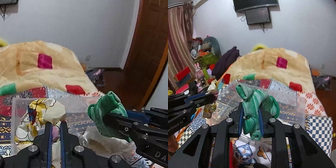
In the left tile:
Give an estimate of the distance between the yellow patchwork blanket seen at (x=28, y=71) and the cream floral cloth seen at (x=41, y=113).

About 48.0 cm

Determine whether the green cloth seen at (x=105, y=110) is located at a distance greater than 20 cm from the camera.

No

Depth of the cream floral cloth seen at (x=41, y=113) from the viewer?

About 12.1 cm

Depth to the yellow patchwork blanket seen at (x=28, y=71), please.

About 53.4 cm

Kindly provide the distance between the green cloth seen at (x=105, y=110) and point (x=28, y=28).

About 136.8 cm

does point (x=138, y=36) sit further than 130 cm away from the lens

Yes

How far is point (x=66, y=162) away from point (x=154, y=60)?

About 201.6 cm

